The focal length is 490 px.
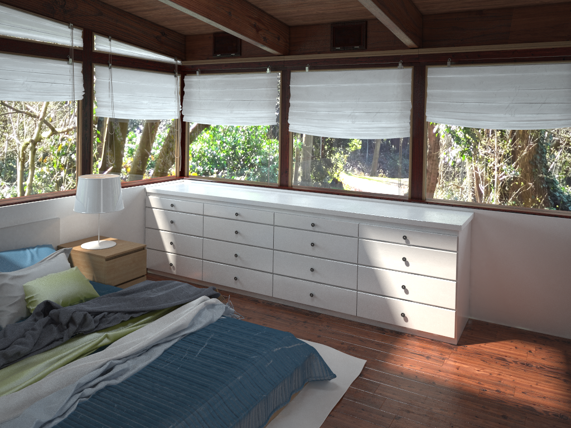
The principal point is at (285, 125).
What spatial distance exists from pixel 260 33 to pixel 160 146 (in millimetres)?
1782

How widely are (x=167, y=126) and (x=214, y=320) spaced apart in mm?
2777

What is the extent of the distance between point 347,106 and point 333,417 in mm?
2640

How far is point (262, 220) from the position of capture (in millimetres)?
4294

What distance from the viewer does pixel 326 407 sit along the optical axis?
107 inches

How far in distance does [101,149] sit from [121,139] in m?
0.26

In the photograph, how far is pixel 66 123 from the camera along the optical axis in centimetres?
434

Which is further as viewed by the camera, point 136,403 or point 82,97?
point 82,97

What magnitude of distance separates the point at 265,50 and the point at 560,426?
3.91 metres

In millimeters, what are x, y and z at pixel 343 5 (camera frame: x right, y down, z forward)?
(508, -1056, 4281)

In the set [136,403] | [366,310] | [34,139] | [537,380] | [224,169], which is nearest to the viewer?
[136,403]

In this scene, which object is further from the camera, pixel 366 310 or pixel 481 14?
pixel 481 14

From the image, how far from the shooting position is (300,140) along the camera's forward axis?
4.92m

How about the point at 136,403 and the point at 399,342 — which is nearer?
the point at 136,403

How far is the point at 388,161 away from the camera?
4467 mm

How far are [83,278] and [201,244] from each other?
134cm

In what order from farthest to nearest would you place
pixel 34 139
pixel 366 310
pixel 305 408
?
pixel 34 139, pixel 366 310, pixel 305 408

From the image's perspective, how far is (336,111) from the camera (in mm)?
4625

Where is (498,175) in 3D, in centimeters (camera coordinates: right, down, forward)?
(176, 41, 402)

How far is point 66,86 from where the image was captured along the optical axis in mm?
4268

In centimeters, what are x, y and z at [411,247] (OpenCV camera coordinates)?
(94, 91, 365)

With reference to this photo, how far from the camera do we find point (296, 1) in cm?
426

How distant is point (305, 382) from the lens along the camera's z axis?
9.39 feet
